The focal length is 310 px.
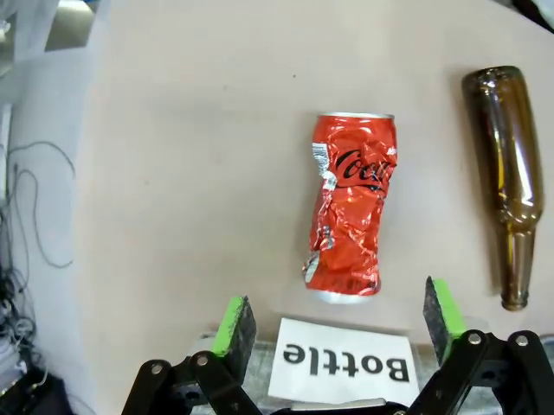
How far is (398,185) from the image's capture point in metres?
0.224

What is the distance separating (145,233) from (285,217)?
0.371ft

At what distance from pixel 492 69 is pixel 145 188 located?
277 mm

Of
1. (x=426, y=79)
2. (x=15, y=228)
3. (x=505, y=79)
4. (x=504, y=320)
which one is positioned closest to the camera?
(x=505, y=79)

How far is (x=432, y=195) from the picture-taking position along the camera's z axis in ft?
0.736

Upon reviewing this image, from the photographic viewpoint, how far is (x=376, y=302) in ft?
0.785

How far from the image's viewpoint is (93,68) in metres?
0.219

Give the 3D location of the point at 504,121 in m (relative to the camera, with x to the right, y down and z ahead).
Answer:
(0.157, -0.063, 0.171)

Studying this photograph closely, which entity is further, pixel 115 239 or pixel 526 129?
pixel 115 239

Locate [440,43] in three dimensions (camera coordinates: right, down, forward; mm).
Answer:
(133, -137, 205)

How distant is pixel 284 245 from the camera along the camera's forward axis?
235 millimetres

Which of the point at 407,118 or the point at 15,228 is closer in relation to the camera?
the point at 407,118

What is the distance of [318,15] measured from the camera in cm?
20.7

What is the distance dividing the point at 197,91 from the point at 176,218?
99 millimetres

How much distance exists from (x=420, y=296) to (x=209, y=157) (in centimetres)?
20.3

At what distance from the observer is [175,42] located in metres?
0.215

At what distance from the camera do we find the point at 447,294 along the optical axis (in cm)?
11.1
